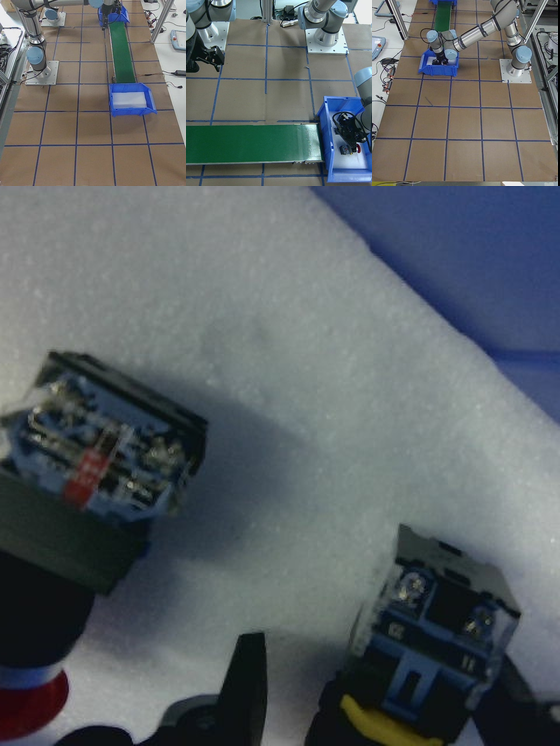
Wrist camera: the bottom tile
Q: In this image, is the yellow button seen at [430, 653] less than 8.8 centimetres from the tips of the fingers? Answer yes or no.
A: yes
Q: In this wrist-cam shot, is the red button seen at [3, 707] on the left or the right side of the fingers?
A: Left, that's it.
